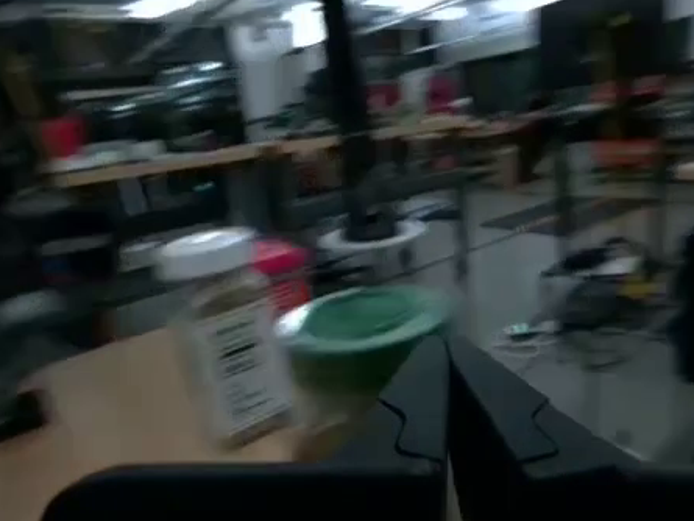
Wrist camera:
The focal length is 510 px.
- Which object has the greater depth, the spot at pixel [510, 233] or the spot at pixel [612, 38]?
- the spot at pixel [510, 233]
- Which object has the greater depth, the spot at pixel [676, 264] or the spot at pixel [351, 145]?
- the spot at pixel [676, 264]
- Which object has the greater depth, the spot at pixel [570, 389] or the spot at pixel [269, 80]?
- the spot at pixel [269, 80]
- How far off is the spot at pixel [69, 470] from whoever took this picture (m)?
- 0.53 meters
